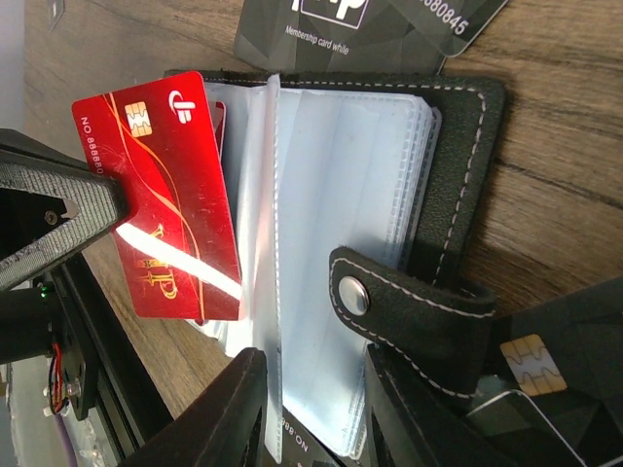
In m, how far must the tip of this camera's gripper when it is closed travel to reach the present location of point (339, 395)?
0.015

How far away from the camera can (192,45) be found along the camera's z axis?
0.163 meters

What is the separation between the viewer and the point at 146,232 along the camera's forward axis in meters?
0.142

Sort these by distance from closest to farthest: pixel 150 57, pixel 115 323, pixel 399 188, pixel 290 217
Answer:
1. pixel 399 188
2. pixel 290 217
3. pixel 150 57
4. pixel 115 323

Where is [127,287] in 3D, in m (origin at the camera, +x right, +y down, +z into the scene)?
(-0.115, 0.034, 0.238)

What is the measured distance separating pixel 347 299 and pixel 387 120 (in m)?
0.043

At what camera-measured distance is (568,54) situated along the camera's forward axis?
68 millimetres

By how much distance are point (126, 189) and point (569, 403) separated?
5.67 inches

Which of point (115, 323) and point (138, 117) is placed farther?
point (115, 323)

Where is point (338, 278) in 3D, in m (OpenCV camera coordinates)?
(0.007, 0.011, 0.094)

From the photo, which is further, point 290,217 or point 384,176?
point 290,217

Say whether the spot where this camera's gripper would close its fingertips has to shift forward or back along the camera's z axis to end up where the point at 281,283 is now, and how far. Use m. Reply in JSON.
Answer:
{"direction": "forward", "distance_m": 0.021}

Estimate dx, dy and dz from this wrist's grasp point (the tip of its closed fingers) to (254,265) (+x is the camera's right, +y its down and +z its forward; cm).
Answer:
(-2.0, -2.4, 3.0)

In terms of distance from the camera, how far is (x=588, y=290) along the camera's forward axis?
68mm

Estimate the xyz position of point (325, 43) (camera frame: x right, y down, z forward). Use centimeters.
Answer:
(0.5, -5.4, 10.8)

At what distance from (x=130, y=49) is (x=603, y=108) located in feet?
0.742

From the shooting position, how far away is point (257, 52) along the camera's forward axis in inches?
5.14

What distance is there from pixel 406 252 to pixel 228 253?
0.222ft

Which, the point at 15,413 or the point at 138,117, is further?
the point at 15,413

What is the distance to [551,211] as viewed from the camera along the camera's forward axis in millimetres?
71

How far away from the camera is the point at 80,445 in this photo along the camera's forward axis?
12.96 inches

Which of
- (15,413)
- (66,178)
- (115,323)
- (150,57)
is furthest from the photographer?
(15,413)

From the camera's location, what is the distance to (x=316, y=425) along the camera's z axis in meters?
0.110

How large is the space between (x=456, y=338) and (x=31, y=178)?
146mm

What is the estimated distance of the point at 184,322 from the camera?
184 millimetres

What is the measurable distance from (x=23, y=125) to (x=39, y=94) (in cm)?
10.4

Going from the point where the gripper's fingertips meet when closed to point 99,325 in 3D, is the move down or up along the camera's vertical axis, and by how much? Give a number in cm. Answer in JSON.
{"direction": "down", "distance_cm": 3.8}
